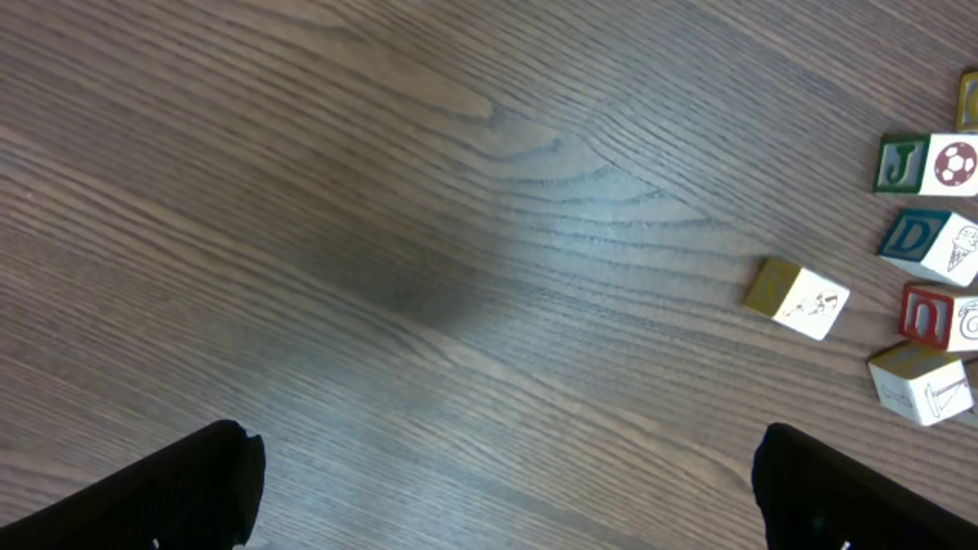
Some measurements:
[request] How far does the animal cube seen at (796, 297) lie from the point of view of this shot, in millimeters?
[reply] 251 millimeters
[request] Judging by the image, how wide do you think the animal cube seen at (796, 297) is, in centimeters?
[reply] 2.9 centimeters
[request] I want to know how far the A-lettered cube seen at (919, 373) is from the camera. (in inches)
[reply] 10.5 inches
